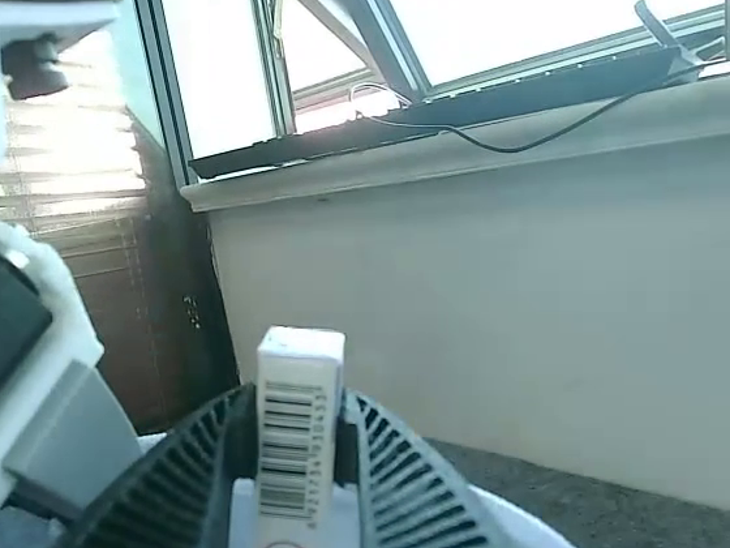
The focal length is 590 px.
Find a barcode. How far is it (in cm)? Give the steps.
Location: (288, 402)
Endpoints: (282, 517), (293, 385)
Apparent size = sqrt((293 - 282)**2 + (517 - 385)**2) = 132 px
Actual size ~ 2.8 cm
Depth = focal length * actual size / apparent size = 590 * 2.8 / 132 = 12.5 cm
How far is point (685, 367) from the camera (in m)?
0.390
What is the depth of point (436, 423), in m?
0.557
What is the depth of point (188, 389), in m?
0.736
